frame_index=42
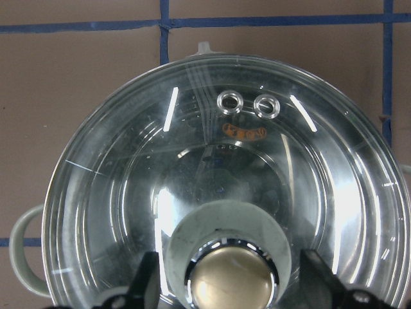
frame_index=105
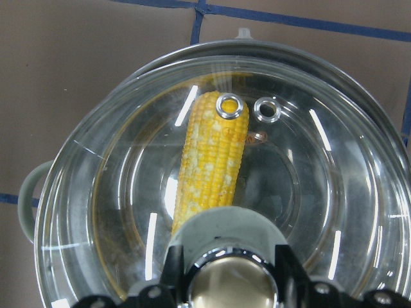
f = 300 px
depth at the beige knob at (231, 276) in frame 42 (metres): 0.13
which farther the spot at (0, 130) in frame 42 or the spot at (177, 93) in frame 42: spot at (0, 130) in frame 42
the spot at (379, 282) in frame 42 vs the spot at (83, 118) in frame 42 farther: spot at (83, 118) in frame 42
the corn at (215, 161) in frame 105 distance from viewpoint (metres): 0.23
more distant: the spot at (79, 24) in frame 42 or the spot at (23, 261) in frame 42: spot at (79, 24) in frame 42
